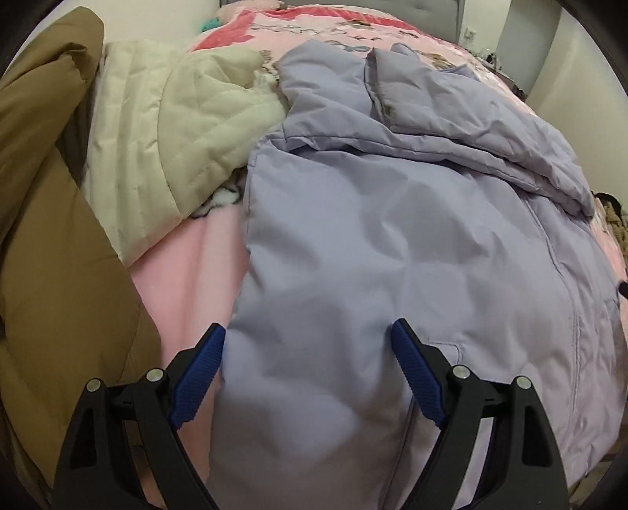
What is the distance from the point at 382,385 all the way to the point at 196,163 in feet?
0.58

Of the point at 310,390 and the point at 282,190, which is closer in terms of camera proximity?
the point at 310,390

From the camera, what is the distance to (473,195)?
148mm

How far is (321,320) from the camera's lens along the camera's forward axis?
0.11 meters

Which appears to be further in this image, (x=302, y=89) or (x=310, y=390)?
(x=302, y=89)

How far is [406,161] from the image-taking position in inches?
5.97

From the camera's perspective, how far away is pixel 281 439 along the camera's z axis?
8.7cm

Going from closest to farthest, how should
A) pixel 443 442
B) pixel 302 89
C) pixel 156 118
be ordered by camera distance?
pixel 443 442
pixel 156 118
pixel 302 89

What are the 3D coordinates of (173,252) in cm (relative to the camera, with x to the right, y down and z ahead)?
(-10.3, -0.9, 16.1)

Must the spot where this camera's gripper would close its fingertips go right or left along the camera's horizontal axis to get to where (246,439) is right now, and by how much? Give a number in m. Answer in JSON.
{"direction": "left", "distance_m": 0.030}

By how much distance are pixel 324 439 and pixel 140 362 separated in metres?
0.11

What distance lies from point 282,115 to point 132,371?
218mm

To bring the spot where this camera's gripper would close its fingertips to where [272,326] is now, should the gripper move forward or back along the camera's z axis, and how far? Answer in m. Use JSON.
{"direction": "back", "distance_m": 0.024}

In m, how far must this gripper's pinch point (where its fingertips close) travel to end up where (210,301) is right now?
0.07

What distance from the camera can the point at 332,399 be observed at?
95mm

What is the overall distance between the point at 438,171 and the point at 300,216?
0.364 feet

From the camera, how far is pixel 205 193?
0.534ft

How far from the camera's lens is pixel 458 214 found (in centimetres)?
12.8

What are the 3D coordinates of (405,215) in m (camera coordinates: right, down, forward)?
(0.056, -0.028, 0.132)

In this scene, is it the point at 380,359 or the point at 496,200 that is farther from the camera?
the point at 496,200

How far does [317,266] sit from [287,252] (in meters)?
0.02

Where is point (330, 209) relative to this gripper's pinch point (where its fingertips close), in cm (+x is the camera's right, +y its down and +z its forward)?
(1.2, -6.6, 0.5)

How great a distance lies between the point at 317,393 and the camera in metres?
0.10

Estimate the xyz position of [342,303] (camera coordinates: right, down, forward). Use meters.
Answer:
(0.014, 0.017, 0.107)

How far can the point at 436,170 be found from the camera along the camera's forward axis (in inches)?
5.91

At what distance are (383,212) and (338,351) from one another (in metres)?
0.08

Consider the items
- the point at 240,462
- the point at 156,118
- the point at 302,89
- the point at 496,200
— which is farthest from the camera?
the point at 302,89
